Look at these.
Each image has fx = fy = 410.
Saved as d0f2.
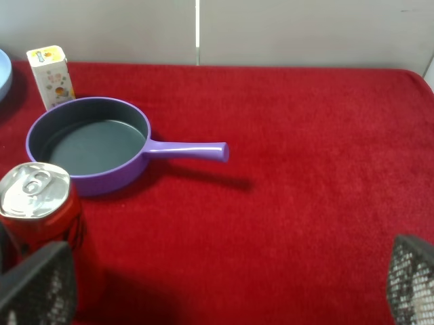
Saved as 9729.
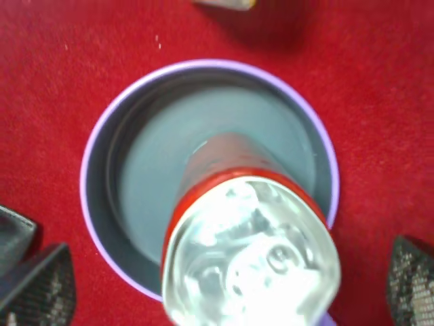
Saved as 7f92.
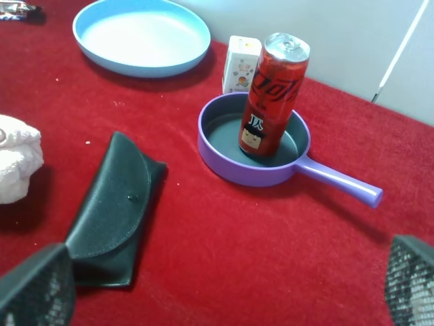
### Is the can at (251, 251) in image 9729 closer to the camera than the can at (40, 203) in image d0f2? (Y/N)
Y

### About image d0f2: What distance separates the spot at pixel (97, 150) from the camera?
roughly 52.8 centimeters

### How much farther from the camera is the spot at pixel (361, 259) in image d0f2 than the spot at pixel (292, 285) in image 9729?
32.0 centimeters

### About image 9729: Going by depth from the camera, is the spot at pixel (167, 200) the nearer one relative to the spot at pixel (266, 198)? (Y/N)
N

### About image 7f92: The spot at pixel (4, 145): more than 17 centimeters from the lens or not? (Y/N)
Y

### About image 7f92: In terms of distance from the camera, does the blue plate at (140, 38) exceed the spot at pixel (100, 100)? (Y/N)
Y

